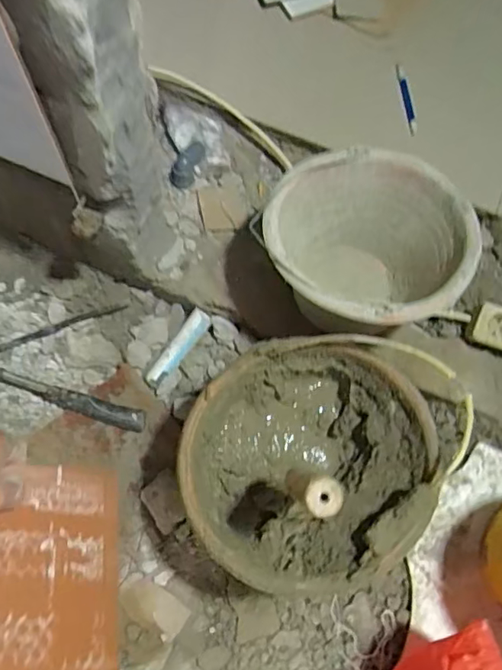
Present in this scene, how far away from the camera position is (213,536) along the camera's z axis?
0.547 metres

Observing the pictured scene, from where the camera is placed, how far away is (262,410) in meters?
0.649

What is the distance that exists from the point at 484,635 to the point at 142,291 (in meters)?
0.632

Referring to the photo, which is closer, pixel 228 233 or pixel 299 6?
pixel 228 233

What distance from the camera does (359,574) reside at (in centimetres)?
52.2

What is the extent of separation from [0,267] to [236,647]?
2.151 feet

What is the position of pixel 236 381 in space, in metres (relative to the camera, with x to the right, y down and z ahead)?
(-0.018, 0.054, 0.622)

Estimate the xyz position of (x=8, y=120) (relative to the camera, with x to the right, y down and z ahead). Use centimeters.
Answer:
(-23.9, -21.1, 52.1)

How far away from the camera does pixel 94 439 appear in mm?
769

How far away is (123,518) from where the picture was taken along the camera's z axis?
0.748 metres

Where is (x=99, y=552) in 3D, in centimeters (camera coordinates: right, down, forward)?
(-14.0, 20.1, 48.7)

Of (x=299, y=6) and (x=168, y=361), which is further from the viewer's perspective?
(x=299, y=6)

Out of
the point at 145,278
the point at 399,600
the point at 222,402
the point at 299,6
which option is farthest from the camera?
the point at 299,6

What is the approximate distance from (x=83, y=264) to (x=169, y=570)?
0.477m

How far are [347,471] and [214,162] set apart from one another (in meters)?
0.513

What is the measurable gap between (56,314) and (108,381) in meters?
0.133

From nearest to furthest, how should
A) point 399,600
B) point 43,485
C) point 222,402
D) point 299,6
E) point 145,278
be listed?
point 43,485
point 222,402
point 399,600
point 145,278
point 299,6

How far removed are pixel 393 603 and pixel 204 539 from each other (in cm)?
30.8

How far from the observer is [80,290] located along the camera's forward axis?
0.822m

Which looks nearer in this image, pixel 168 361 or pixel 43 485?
pixel 43 485

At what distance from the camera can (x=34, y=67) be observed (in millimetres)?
452

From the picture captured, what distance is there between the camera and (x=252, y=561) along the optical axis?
0.543 m

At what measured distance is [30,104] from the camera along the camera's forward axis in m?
0.485
